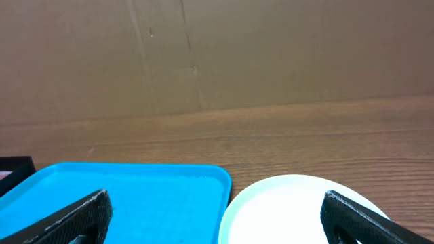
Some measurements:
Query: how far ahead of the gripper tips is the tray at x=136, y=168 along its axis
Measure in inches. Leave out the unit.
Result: 10.5
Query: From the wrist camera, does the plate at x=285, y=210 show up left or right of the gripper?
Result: right
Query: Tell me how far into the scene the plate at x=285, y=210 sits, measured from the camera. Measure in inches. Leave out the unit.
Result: 11.2
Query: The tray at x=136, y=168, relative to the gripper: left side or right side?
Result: left
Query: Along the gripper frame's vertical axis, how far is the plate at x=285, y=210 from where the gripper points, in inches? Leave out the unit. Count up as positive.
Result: -6.0
